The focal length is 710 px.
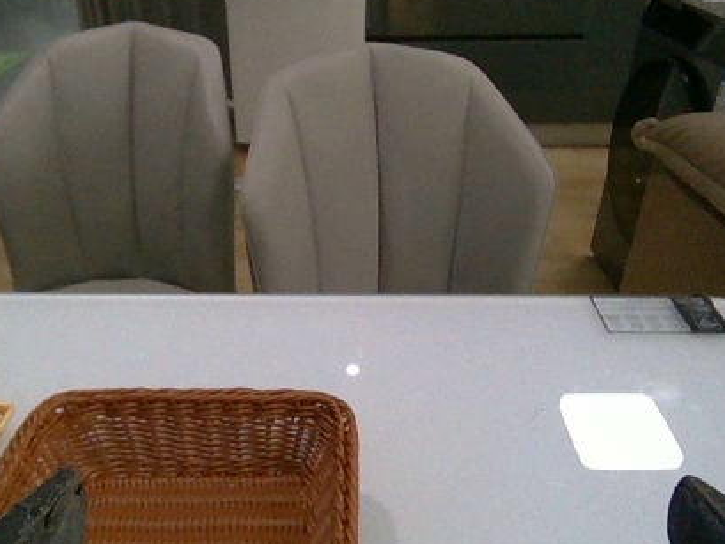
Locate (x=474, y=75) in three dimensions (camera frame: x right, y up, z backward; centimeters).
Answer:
(16.1, 28.5, -106.9)

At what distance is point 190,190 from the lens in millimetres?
1193

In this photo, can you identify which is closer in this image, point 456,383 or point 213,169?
point 456,383

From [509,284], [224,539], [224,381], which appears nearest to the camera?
[224,539]

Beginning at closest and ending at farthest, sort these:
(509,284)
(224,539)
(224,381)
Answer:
(224,539), (224,381), (509,284)

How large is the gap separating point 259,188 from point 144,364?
377 mm

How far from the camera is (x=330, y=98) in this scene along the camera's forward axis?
3.441 feet

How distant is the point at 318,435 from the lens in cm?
51.9

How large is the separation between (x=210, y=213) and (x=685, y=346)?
2.489ft

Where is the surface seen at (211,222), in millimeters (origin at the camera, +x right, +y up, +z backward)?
(-257, 83, -1201)

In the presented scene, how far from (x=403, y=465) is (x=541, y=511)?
0.112 meters

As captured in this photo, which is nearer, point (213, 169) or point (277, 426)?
point (277, 426)

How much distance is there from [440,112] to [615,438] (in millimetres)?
587

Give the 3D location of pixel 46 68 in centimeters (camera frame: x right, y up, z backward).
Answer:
(-53.1, 34.2, -118.7)

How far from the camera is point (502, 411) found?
2.123 feet

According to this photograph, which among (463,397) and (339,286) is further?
(339,286)

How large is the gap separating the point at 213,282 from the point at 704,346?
0.799 meters

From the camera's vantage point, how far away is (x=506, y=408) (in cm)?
65.1

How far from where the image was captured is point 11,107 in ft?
3.843

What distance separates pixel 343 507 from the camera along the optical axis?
435 millimetres

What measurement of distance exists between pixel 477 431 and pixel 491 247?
516 mm

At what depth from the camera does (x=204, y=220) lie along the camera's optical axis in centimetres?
120.4

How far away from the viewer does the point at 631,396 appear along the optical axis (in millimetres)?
683
